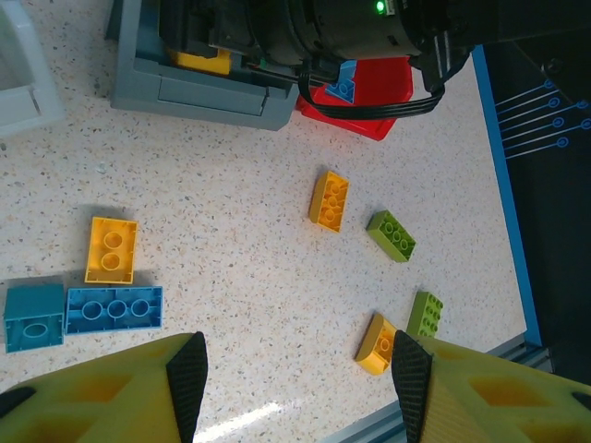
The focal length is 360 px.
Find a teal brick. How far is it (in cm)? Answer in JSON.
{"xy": [34, 318], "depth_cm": 23.3}
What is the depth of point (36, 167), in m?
0.266
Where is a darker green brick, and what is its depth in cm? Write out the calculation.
Pixel: (391, 235)
Edges: (372, 216), (410, 256)
Size in the image = sqrt((410 - 372)^2 + (256 - 216)^2) = 55 px
Physical size: about 7.1 cm
Distance = focal length * physical size / size in the image = 360 * 7.1 / 55 = 46.5 cm
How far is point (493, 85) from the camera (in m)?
0.721
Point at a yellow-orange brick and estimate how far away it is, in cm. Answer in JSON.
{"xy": [112, 249], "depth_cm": 26.8}
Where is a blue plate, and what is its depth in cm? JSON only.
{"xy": [114, 309], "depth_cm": 26.2}
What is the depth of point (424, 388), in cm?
7.4
